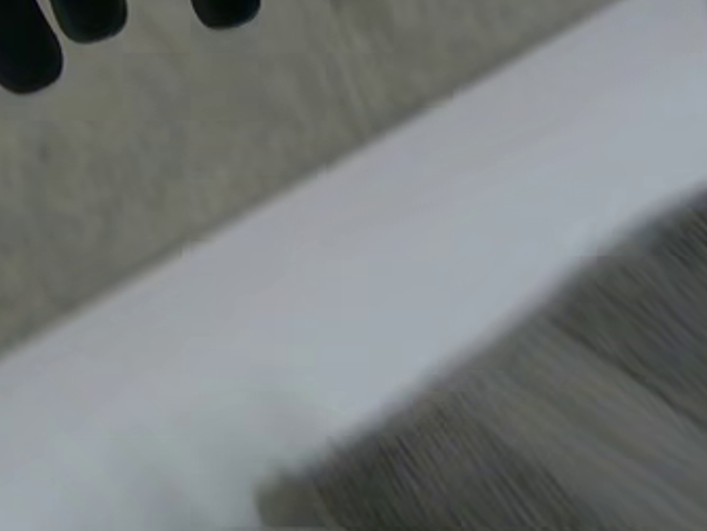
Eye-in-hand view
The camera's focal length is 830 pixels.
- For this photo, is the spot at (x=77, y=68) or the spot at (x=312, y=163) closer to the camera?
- the spot at (x=77, y=68)
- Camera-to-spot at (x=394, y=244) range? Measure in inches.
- 17.7 inches
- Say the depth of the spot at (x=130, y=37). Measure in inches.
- 20.4 inches
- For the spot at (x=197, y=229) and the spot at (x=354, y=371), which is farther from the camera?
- the spot at (x=197, y=229)
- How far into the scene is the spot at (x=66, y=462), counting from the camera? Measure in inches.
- 15.6 inches
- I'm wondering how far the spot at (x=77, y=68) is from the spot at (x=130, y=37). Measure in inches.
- 1.5 inches
